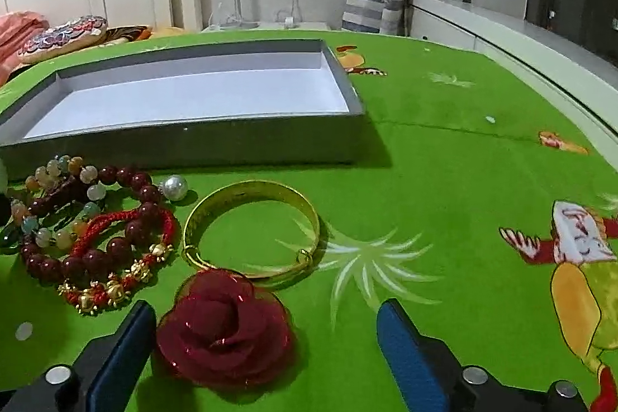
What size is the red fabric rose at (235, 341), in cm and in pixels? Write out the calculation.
Actual span ≈ 4.1 cm
Endpoints: (173, 304), (282, 369)
Span in pixels = sqrt((282 - 173)^2 + (369 - 304)^2) = 127 px
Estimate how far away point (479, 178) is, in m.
0.182
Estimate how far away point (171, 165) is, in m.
0.194
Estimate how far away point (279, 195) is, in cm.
17.5
